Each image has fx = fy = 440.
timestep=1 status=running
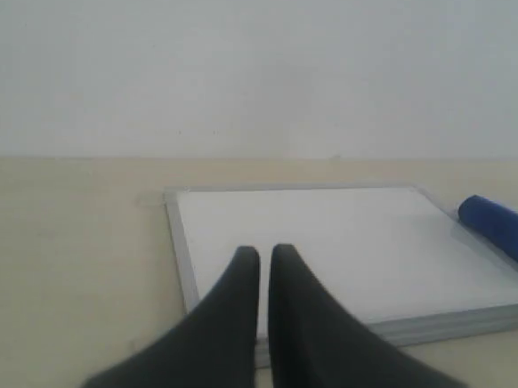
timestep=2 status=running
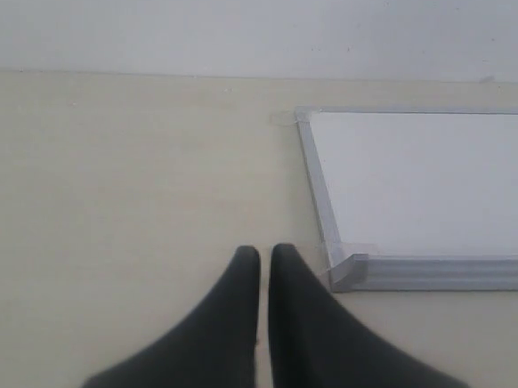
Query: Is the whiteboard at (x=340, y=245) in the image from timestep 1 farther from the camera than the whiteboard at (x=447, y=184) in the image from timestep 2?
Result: yes
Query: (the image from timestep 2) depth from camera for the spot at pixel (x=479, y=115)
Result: ~576 mm
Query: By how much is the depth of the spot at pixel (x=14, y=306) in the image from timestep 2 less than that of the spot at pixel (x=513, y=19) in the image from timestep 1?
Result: 345 mm
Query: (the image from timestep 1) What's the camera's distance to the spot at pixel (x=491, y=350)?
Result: ~407 mm
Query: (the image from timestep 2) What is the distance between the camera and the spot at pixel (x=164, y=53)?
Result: ~628 mm
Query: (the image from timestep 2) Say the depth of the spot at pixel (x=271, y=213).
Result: ~409 mm
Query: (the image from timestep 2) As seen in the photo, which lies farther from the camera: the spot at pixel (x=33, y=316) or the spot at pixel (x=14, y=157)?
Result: the spot at pixel (x=14, y=157)
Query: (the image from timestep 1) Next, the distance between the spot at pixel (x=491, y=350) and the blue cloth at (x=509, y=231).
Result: ~200 mm
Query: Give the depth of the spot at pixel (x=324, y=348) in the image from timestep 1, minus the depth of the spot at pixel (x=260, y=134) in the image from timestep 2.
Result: -455 mm
